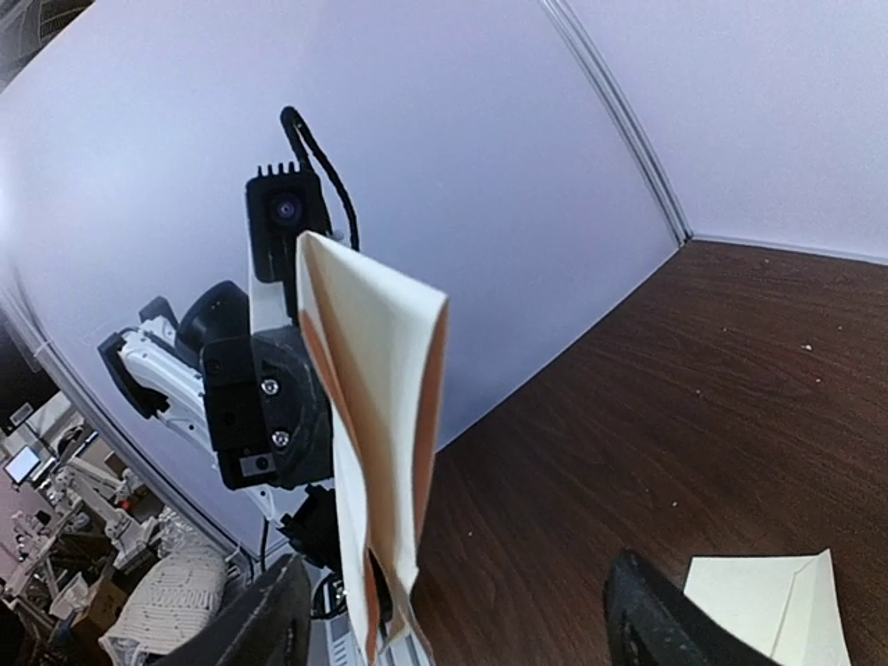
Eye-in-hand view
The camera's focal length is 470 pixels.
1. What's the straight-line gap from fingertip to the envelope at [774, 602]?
32.8cm.
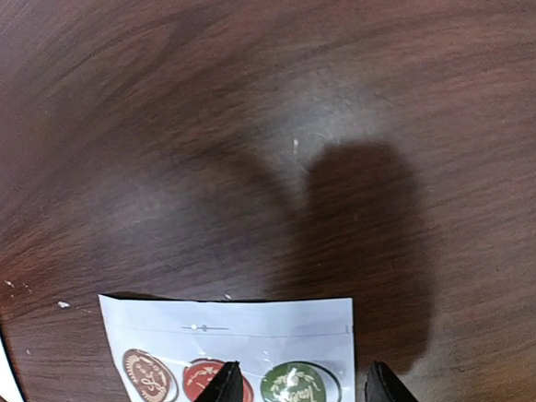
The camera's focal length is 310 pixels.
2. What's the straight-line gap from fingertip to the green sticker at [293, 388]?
2.8cm.
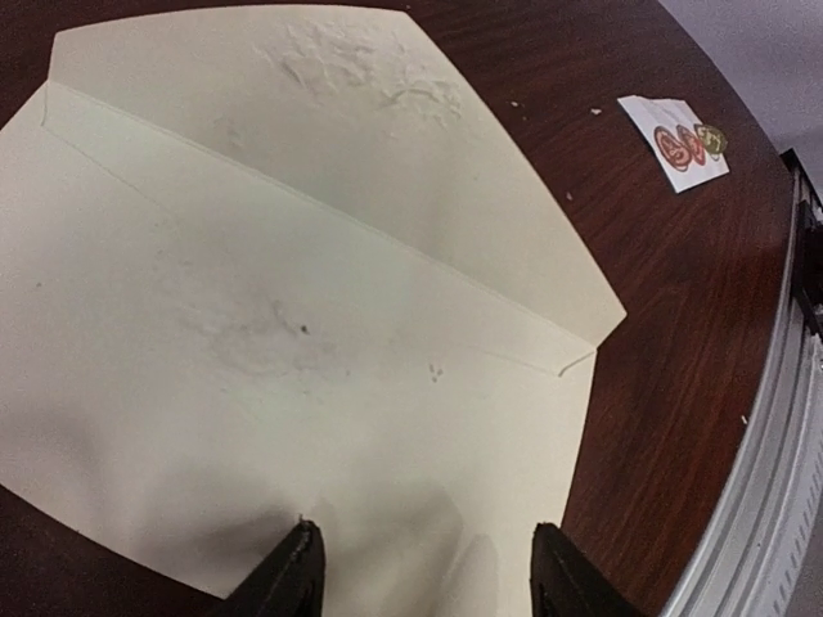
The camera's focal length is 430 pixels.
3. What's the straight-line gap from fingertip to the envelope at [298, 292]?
7.3cm.
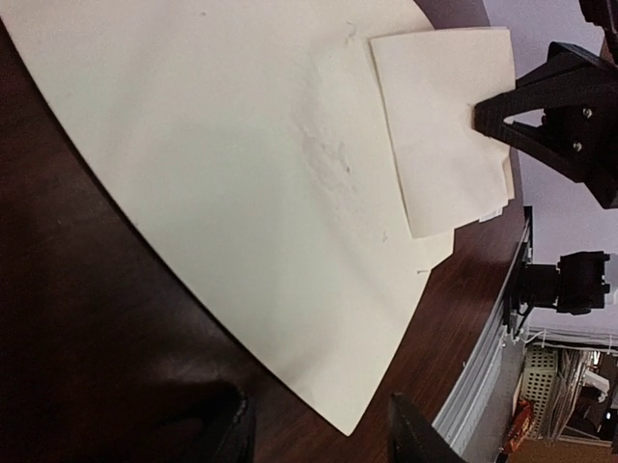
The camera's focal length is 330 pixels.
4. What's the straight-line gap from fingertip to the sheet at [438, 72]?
14.9cm.
